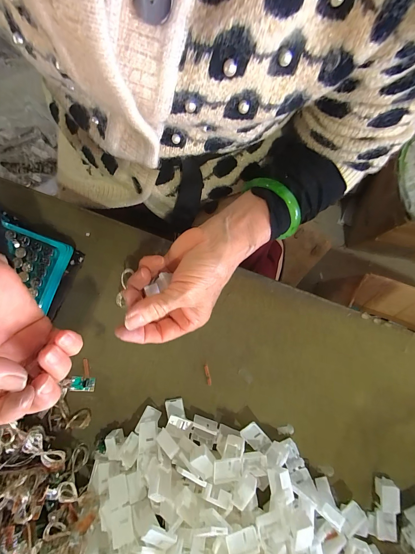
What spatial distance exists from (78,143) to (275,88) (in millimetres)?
272

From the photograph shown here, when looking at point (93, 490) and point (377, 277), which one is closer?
point (93, 490)

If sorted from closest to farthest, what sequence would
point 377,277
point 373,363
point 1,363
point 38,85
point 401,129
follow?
point 1,363, point 401,129, point 373,363, point 377,277, point 38,85

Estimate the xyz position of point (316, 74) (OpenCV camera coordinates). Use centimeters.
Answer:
(7.3, -13.6, 17.1)

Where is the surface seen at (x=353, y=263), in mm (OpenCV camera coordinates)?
(557, -50, 974)

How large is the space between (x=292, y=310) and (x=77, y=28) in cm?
27.6

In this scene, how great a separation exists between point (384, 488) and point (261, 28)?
0.400 meters

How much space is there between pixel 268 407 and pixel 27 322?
0.820ft

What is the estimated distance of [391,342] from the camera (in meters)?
0.276

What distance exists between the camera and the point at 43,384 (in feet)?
0.604

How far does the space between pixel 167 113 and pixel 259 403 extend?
0.946 feet

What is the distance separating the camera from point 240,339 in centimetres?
28.6

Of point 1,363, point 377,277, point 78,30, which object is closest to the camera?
point 78,30

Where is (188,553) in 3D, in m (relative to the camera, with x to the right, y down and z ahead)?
(-0.016, 0.236, 0.217)

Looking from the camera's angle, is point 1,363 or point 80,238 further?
point 80,238

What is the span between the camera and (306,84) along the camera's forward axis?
17.7 cm

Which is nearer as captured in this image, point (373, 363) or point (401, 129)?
point (401, 129)

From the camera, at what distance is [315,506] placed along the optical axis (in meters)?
0.239

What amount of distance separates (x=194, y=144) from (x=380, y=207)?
737mm

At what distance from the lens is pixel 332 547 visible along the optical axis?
0.806 feet

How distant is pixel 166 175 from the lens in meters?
0.310

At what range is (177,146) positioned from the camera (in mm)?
239

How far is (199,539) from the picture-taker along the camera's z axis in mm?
227
